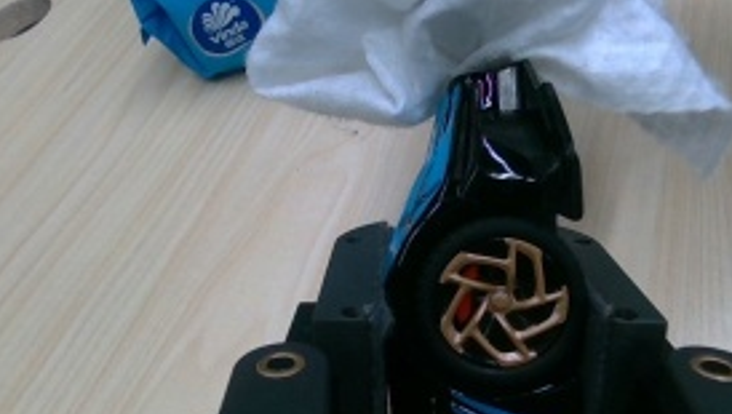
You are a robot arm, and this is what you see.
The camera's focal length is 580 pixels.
### Which is farther from the spot the photo was taken from, the point at 458,76 or the point at 722,273?
the point at 722,273

### What's the range from the camera to the point at 626,300?
Roughly 0.074 meters.

### Please tell me whether the point at 637,244 or the point at 420,313 is farther from the camera.
The point at 637,244, I'd say.

### Can you tell me whether the small black toy car at 500,313 or the point at 60,108 is closer to the camera?
The small black toy car at 500,313, I think.

### How far is the point at 626,300 located from the small black toy car at 500,313?
approx 0.017 meters

### The point at 618,217 is how far from the camera?
The camera is 0.204 meters from the point at 618,217.

### I'm wondering how far the point at 637,244 is from the point at 60,108.
My estimate is 0.303 meters.

